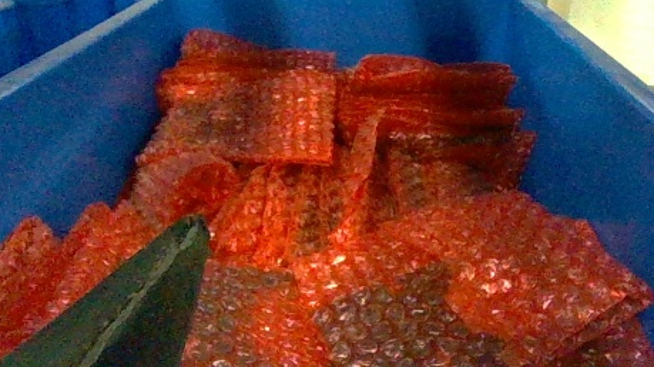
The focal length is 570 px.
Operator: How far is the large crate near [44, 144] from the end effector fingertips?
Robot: 301 mm
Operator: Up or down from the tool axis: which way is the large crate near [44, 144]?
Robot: down
